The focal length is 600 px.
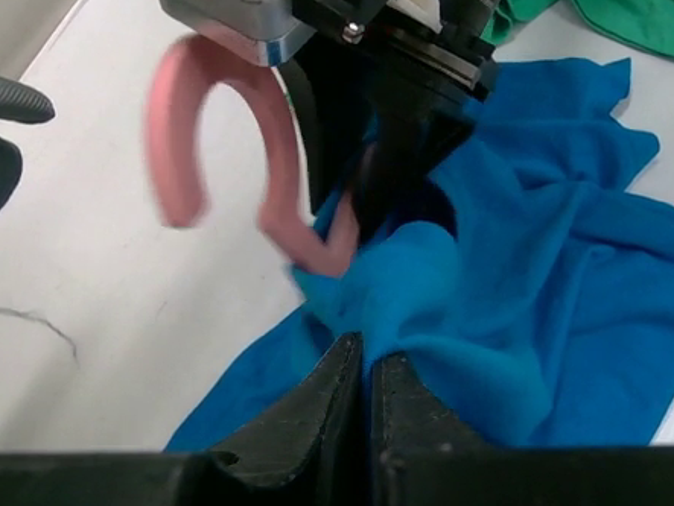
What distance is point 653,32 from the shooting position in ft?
1.327

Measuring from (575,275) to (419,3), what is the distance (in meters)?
0.205

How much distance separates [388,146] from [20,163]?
0.425ft

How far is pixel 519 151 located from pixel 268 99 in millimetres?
233

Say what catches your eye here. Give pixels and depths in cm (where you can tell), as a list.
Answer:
- t-shirt (554, 290): 33.5 cm
- hook (175, 120)

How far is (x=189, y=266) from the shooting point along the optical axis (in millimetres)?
458

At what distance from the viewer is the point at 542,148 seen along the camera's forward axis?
0.383 metres

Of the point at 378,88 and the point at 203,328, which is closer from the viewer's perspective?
the point at 378,88

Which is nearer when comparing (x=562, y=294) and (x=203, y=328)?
(x=562, y=294)

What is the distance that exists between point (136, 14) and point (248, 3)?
488 millimetres

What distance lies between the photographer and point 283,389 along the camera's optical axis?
0.390 m

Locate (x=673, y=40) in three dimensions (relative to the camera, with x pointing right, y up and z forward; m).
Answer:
(0.233, 0.148, 0.398)

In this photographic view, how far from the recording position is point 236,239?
0.454 m

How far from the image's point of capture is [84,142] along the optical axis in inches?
21.19

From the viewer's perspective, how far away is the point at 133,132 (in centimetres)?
52.5

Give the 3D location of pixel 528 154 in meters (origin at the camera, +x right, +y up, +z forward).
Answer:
(0.127, 0.065, 0.388)

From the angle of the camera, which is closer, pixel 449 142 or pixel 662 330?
pixel 449 142

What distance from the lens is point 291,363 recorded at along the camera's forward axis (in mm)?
396
